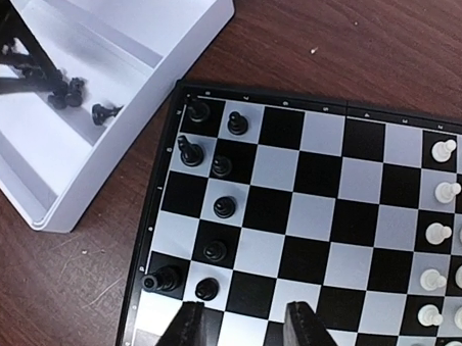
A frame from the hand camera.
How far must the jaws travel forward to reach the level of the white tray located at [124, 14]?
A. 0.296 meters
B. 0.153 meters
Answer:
A.
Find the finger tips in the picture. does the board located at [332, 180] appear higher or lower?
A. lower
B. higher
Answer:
B.
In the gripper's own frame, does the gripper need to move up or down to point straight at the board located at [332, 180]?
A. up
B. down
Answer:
B.
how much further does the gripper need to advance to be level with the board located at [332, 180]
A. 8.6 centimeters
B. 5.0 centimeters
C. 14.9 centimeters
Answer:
C.
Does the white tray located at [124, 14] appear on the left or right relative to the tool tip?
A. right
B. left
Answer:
B.
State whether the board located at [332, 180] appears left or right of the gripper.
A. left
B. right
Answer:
B.
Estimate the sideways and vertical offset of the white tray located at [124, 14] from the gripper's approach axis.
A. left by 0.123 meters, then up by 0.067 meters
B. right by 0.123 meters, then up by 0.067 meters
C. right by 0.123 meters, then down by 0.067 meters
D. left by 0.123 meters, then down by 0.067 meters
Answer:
A.
